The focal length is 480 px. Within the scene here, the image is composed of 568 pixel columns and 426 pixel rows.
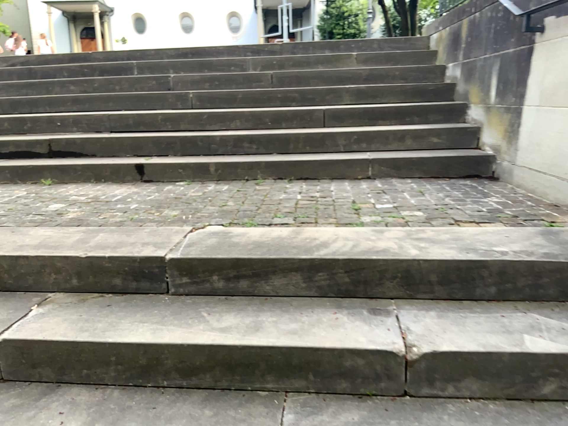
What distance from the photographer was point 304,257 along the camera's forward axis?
160 centimetres

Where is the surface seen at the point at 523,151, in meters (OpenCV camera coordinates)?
(1.33, -0.34, 2.59)

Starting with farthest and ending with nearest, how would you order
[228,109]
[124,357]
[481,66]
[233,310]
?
1. [228,109]
2. [481,66]
3. [233,310]
4. [124,357]

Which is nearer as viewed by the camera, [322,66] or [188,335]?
[188,335]

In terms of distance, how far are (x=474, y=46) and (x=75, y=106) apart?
327cm

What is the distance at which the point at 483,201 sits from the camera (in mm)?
2264

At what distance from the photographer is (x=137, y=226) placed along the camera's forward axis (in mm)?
2064

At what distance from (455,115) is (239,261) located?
2416mm

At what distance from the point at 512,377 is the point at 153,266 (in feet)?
3.81

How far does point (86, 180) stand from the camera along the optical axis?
10.2ft

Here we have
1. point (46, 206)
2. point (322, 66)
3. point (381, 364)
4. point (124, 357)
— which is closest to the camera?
point (381, 364)

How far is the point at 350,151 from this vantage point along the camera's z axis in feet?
10.5

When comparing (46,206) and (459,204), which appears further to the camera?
(46,206)

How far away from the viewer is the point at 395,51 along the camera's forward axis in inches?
168

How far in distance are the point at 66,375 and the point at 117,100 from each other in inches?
124

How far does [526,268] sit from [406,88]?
2603mm

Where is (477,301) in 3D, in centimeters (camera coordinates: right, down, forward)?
(64, 29, 154)

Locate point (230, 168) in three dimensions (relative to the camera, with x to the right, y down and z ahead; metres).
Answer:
(-0.33, -0.30, 3.21)

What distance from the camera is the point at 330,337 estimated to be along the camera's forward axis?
1.37 meters

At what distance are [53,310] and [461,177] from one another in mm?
2387

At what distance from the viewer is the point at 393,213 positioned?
2.14 meters

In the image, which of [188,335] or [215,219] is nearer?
[188,335]

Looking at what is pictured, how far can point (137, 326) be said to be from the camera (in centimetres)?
148
